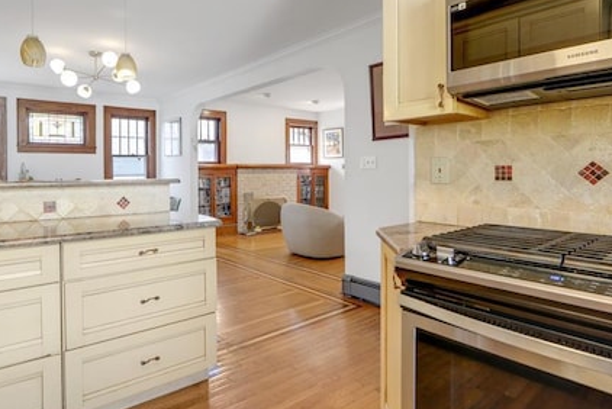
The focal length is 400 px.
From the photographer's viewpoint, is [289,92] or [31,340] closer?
[31,340]

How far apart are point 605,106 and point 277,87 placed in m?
5.37

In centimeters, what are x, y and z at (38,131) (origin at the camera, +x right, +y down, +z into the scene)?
(-430, -117, 571)

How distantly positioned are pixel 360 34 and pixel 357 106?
660 millimetres

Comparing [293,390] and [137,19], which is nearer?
[293,390]

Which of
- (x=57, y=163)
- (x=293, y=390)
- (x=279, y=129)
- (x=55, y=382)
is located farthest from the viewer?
(x=279, y=129)

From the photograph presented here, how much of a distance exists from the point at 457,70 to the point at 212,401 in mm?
1891

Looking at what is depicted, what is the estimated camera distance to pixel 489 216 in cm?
187

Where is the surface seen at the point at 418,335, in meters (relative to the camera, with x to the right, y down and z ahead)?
(0.35, 0.42, 1.40)

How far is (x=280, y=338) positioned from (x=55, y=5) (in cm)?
313

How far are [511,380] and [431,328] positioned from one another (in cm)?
23

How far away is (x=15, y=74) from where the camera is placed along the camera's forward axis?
4.86 m

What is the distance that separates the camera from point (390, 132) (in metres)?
3.44

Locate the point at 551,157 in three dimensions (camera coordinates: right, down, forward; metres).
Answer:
(0.94, -0.20, 1.71)

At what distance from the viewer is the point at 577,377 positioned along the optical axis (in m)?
1.09

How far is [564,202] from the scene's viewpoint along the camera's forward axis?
1.70 meters

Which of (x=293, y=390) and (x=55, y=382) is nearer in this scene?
(x=55, y=382)

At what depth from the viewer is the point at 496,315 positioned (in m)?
1.19

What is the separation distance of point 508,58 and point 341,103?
7.05 metres

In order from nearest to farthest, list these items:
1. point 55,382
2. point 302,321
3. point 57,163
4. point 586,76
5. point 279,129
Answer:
point 586,76 < point 55,382 < point 302,321 < point 57,163 < point 279,129

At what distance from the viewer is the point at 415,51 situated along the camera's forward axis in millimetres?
1734

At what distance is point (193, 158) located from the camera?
6.28 metres

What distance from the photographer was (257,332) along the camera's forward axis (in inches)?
114
